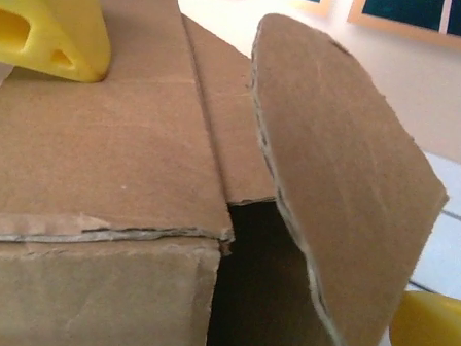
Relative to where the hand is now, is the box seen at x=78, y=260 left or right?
left
